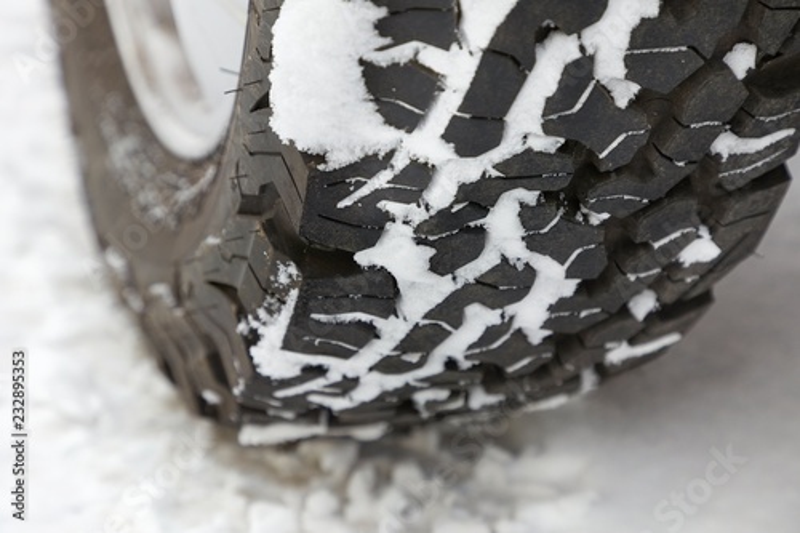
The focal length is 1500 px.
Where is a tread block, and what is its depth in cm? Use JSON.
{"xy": [506, 184], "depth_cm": 64.2}
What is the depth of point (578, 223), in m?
0.670
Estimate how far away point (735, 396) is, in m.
0.866
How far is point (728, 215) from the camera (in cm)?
69.9
